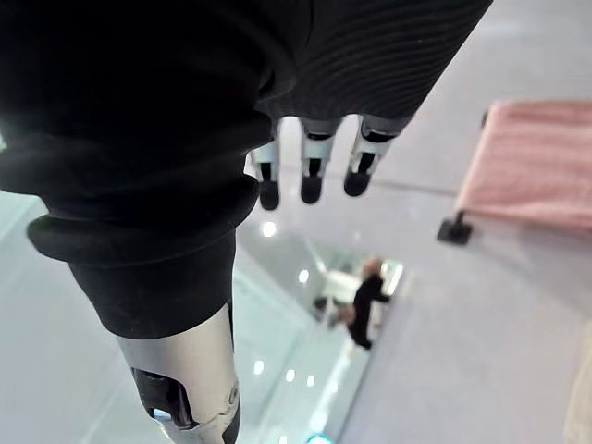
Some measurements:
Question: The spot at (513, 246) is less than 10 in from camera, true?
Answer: No

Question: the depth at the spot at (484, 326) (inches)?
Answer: Approximately 18.0 in

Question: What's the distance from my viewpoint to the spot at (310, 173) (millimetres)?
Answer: Approximately 179 mm

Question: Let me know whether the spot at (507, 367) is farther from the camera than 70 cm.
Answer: No

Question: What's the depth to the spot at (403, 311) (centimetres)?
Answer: Approximately 51.2 cm

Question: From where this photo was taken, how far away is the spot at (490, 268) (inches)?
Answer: Approximately 19.4 in

